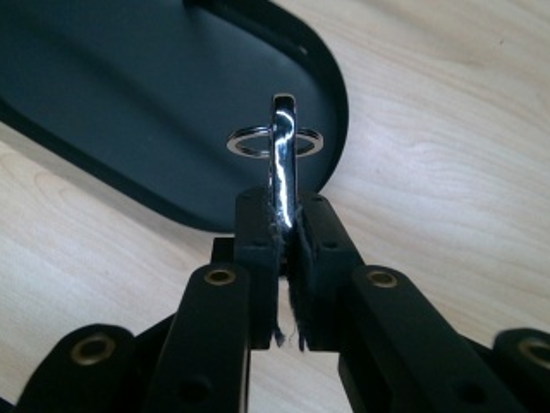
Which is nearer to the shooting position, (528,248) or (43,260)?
(43,260)

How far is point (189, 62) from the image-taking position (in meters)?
0.264

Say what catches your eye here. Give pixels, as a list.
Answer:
- small ring [313, 143]

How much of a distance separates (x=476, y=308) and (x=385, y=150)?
123 millimetres

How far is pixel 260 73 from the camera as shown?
0.266 meters

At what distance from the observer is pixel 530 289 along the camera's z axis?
0.264 m

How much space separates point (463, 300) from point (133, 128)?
0.256 m

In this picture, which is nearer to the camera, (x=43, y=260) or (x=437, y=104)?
(x=43, y=260)

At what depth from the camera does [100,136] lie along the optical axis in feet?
0.839

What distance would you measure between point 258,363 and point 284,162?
20.2 centimetres

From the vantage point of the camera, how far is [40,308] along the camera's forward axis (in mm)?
243

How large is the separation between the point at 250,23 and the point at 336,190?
134 millimetres

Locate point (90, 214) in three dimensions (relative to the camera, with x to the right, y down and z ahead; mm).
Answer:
(-128, 5, 250)

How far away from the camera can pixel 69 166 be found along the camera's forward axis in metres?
0.253

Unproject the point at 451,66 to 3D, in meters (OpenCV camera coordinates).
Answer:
(0.126, -0.101, 0.277)

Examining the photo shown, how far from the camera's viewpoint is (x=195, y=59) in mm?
265

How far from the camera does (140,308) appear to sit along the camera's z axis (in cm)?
24.7
